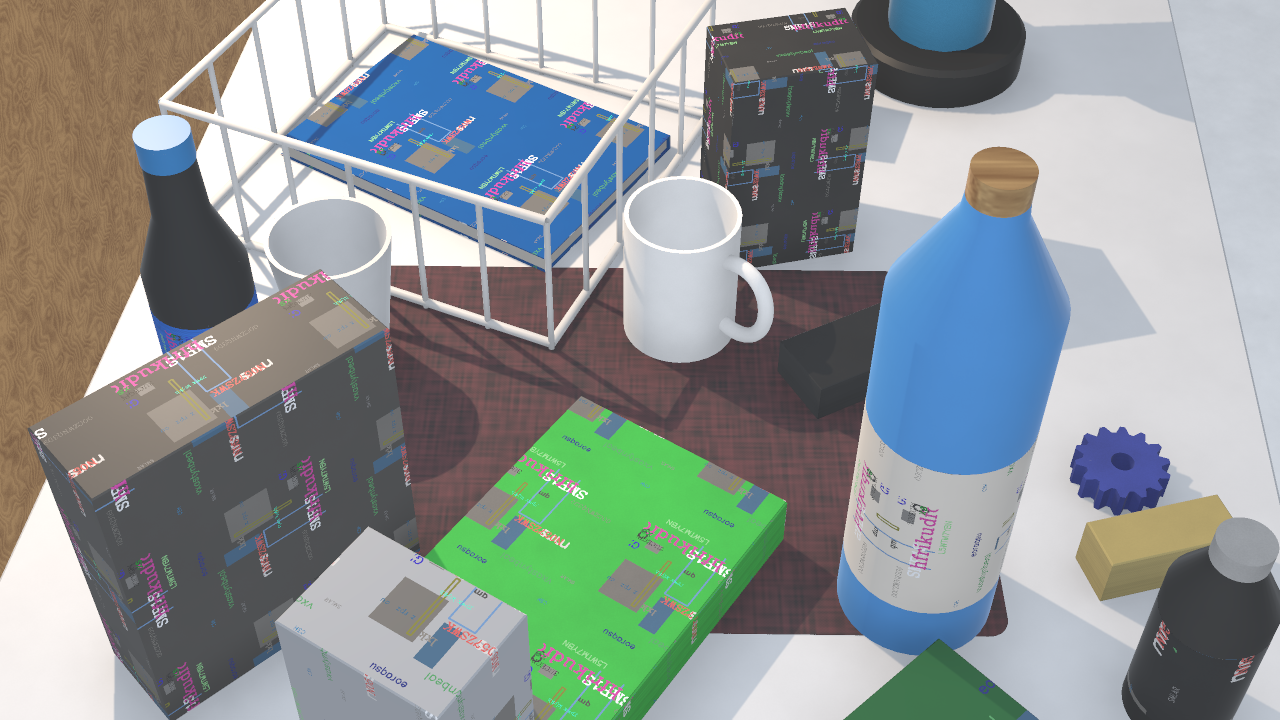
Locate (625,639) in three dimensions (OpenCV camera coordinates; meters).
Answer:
(-0.008, 0.149, 0.878)

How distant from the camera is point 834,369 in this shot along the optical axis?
1.03 metres

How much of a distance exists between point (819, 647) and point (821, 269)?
0.31 meters

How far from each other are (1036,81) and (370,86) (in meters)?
0.52

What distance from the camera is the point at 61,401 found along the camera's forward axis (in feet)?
3.94

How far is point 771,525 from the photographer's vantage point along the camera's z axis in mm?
937

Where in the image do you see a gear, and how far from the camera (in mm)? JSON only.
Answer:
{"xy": [1119, 471], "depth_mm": 987}

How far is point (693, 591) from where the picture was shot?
0.90 m

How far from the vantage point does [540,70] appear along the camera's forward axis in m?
1.28

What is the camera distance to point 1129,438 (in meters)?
1.00

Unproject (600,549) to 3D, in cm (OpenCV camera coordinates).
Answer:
(-2.2, 10.6, 92.0)

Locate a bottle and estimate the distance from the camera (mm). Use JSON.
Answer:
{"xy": [1207, 628], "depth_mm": 805}

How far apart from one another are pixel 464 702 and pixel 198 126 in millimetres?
871

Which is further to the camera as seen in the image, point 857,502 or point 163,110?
point 163,110

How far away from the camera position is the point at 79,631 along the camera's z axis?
0.92 m

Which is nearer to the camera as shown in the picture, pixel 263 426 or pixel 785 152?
pixel 263 426

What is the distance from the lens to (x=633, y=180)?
119.7 centimetres

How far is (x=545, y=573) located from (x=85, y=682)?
0.844 ft

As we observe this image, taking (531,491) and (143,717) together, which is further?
(531,491)
